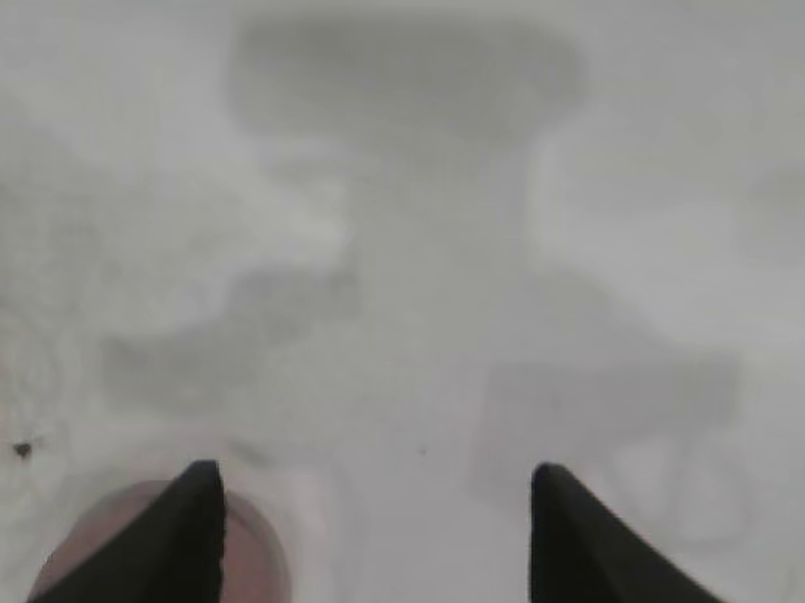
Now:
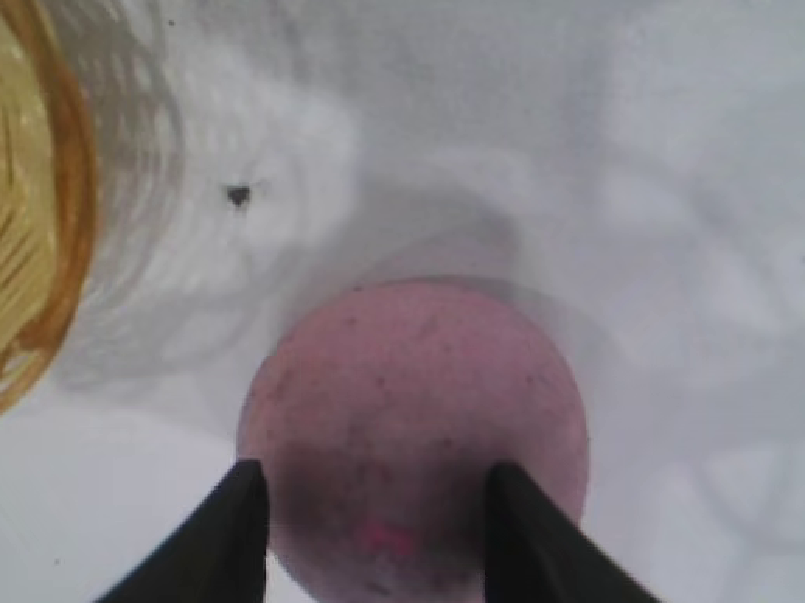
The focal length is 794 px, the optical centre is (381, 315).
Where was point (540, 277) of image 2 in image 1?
[243, 483]
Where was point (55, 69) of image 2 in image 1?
out of view
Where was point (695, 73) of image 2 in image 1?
[317, 342]
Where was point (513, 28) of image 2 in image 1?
[194, 324]
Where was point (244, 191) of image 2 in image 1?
[26, 446]
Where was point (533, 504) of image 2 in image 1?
on the gripper
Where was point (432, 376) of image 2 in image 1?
hidden
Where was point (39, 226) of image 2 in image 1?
out of view
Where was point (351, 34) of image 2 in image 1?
[87, 338]
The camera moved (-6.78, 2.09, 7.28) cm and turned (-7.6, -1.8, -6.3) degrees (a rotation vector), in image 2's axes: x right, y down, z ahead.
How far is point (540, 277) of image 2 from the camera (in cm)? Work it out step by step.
Match in image 1: (243, 483)
Lens distortion: small
With the camera's turn undone = (243, 483) rotated by (7.6, 1.8, 6.3) degrees = (259, 361)
Disparity in x = 259 − 540 = -281 px
Pixels from centre = 259 − 381 = -122 px
Depth = (focal length × move right − pixels from centre × move ahead) / disparity = (794 × (-6.78) − (-122) × 7.28) / (-281) = (-5383.32 − (-888.16)) / (-281) = -4495.16 / (-281) = 16.0 cm
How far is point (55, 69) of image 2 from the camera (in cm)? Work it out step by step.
Match in image 1: out of view, so can't triangulate
Depth ≈ 11.9 cm
